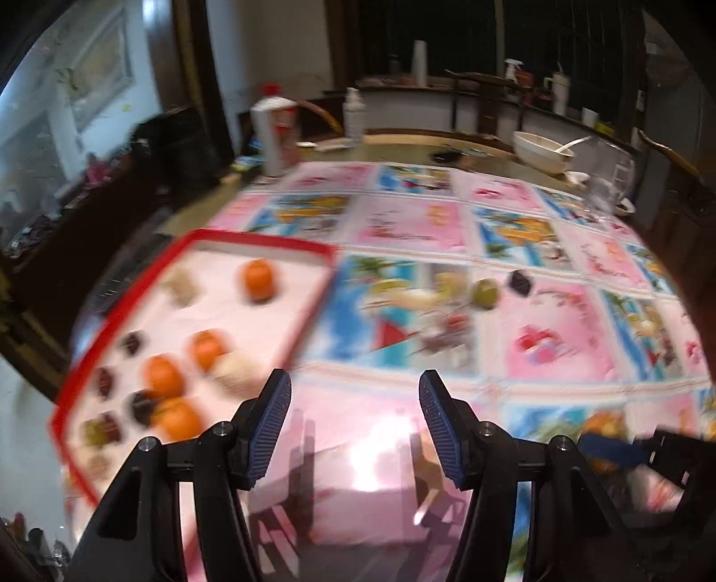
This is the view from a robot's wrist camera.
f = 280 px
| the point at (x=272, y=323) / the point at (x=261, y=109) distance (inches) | 15.7 |
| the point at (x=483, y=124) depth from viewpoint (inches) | 42.6 |
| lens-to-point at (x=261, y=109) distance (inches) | 14.8 |
